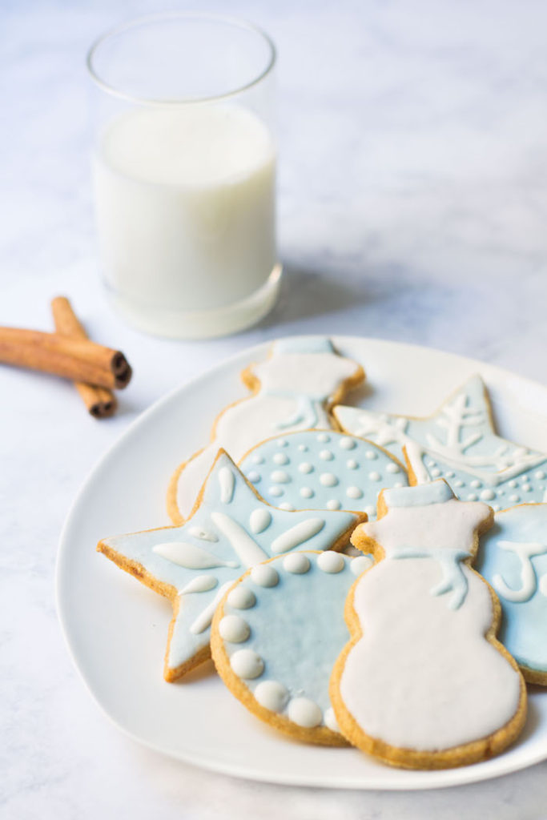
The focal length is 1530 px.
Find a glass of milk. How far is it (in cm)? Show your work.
Position in the image: (186, 173)
Edges: (178, 13), (194, 338)
Apparent span = √((194 − 178)² + (338 − 13)²) = 325 px
Actual span ≈ 12.7 cm
Distance from the camera = focal length × actual span ÷ apparent span = 1530 × 12.7 ÷ 325 = 59.8 cm
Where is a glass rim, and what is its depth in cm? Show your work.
Position in the image: (178, 16)
Edges: (86, 62), (275, 51)
Apparent span = √((275 − 86)² + (62 − 51)²) = 189 px
Actual span ≈ 7.4 cm
Distance from the camera = focal length × actual span ÷ apparent span = 1530 × 7.4 ÷ 189 = 59.9 cm
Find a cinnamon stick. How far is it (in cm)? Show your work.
Position in the image: (86, 390)
Edges: (57, 296), (105, 417)
Apparent span = √((105 − 57)² + (417 − 296)²) = 130 px
Actual span ≈ 5.1 cm
Distance from the camera = focal length × actual span ÷ apparent span = 1530 × 5.1 ÷ 130 = 60.0 cm
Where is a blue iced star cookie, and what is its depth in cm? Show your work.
Position in the image: (217, 553)
Edges: (156, 590), (363, 514)
Apparent span = √((363 − 156)² + (590 − 514)²) = 221 px
Actual span ≈ 7.0 cm
Distance from the camera = focal length × actual span ÷ apparent span = 1530 × 7.0 ÷ 221 = 48.5 cm
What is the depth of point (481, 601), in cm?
46.0
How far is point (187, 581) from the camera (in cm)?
47.5
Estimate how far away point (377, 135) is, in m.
0.753
